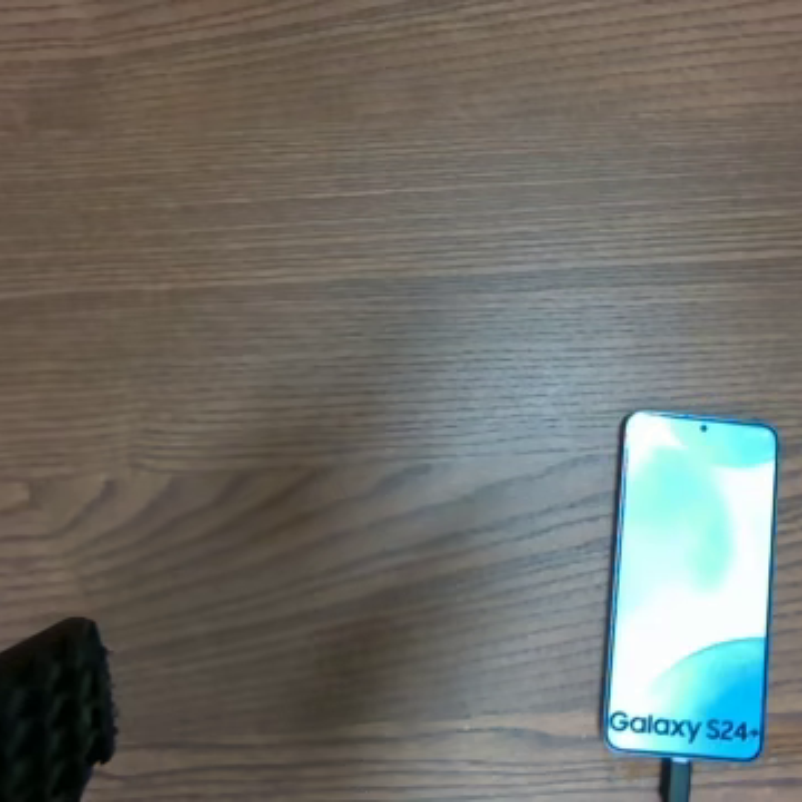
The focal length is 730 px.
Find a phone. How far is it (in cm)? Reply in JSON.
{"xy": [691, 582], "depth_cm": 34.1}
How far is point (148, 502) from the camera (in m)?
0.341
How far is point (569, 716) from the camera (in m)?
0.340
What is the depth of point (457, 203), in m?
0.363
